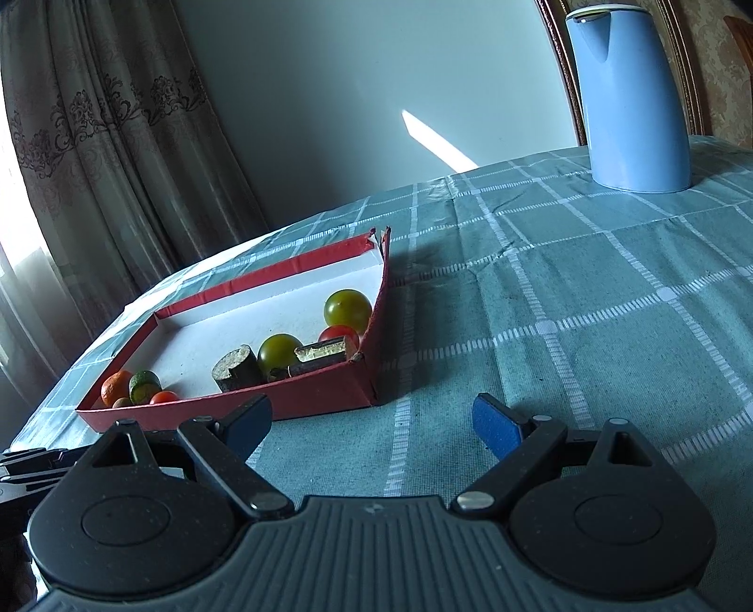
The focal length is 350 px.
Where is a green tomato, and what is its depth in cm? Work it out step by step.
Pixel: (346, 307)
Edges: (343, 324), (354, 289)
Span in the image = sqrt((354 - 343)^2 + (324 - 289)^2) = 37 px
Real span ≈ 2.7 cm
Depth = focal length * real span / span in the image = 350 * 2.7 / 37 = 25.5 cm
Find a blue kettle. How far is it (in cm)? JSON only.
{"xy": [636, 132], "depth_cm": 26.7}
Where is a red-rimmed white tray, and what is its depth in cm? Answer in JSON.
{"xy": [184, 338], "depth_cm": 37.1}
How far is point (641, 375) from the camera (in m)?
0.135
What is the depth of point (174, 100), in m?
0.987
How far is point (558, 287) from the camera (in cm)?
21.9
